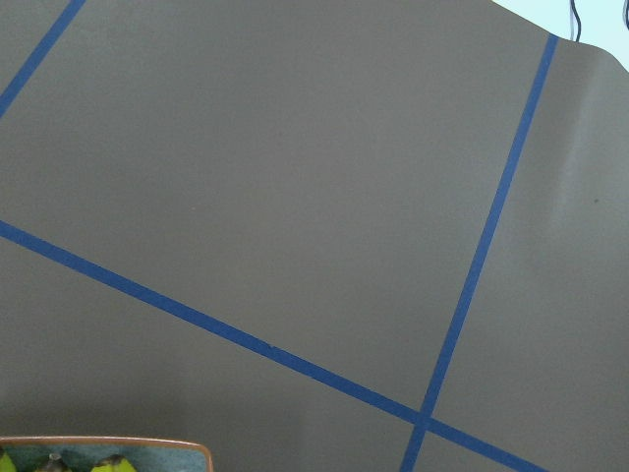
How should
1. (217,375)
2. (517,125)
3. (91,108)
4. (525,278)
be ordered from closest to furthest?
(217,375), (91,108), (525,278), (517,125)

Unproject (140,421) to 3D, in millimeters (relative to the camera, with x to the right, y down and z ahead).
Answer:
(-125, 131, 326)

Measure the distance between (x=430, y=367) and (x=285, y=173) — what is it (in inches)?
7.80

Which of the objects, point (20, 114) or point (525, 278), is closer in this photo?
point (20, 114)

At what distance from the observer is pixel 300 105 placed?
0.397m

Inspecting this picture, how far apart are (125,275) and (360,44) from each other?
28.7 cm

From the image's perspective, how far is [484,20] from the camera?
0.449 meters

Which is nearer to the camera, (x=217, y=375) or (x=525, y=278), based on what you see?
(x=217, y=375)

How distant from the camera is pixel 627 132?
450mm

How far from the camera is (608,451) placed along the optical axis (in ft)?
1.243

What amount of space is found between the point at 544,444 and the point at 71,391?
36.8 centimetres

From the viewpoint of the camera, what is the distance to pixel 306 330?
358mm

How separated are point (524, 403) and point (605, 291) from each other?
0.427 ft

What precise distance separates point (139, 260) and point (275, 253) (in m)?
0.104

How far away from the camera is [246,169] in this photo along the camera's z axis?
37.7 cm

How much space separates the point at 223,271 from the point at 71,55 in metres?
0.219

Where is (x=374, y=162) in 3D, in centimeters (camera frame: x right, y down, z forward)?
(5.2, -6.6, 39.8)

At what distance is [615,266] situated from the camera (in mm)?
416

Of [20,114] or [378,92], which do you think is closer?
[20,114]

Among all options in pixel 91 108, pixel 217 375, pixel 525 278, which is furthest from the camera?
pixel 525 278

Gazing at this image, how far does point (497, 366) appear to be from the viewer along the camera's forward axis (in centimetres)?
37.8

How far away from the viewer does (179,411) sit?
0.331 m

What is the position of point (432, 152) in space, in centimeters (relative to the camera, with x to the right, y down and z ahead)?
(10.6, -7.6, 40.9)
